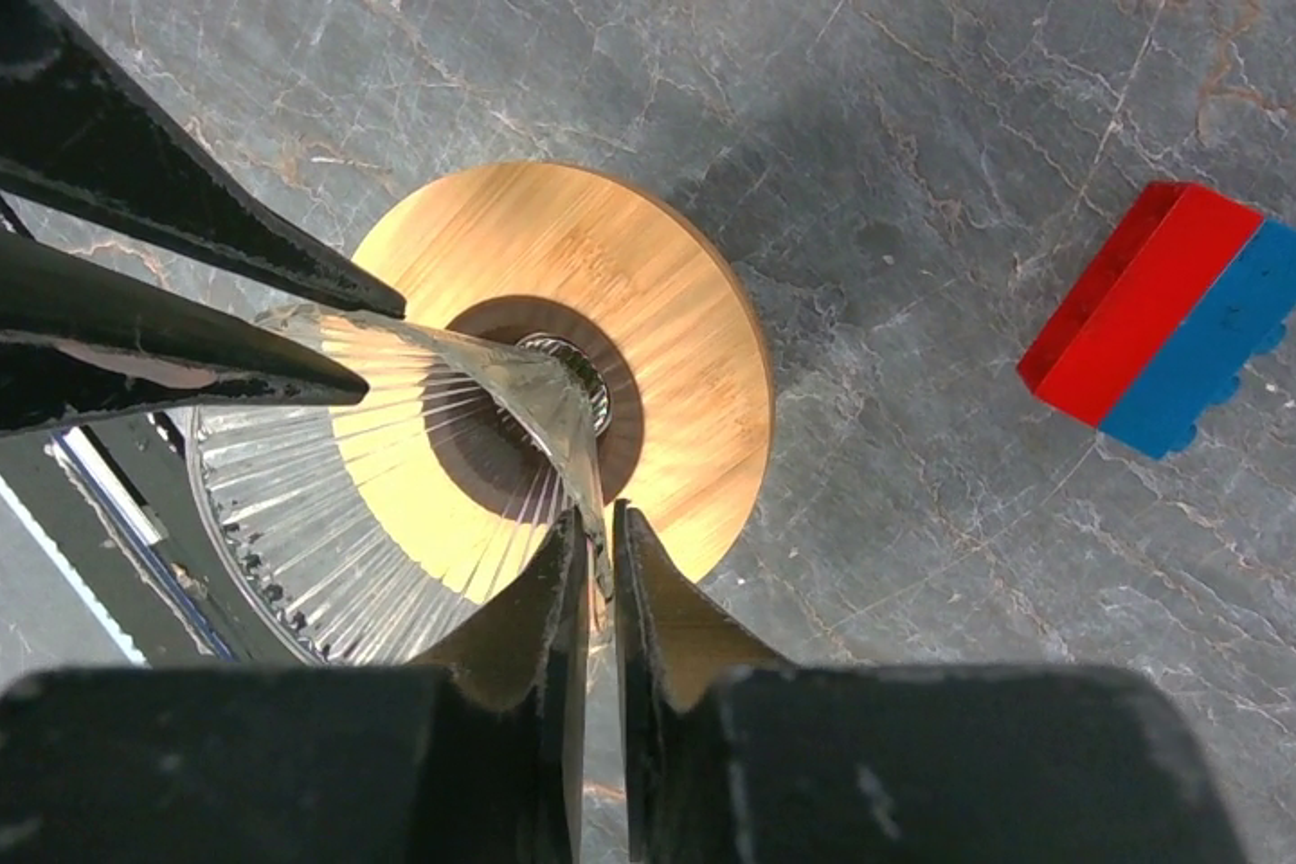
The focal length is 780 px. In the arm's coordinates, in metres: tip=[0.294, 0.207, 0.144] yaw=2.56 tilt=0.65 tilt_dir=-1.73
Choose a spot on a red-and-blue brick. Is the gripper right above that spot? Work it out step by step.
Red-and-blue brick: at (1201, 274)
Spot straight below the gripper: (653, 458)
Error right in the picture ≈ 0.126 m
Error up in the picture ≈ 0.041 m
Picture right, in the arm's axes = (cos(yaw), sin(yaw)) = (cos(2.56), sin(2.56)) = (-0.836, 0.549)
Picture up, in the arm's axes = (-sin(yaw), cos(yaw)) = (-0.549, -0.836)
Move = error right · picture right + error up · picture up = 0.126 · (-0.836, 0.549) + 0.041 · (-0.549, -0.836) = (-0.128, 0.035) m
Target = tip + move = (0.294, 0.207) + (-0.128, 0.035) = (0.166, 0.242) m
Distance to move = √((-0.128)² + 0.035²) = 0.133 m
Lined up (within 0.02 m)? 0.133 ≥ 0.02, so no
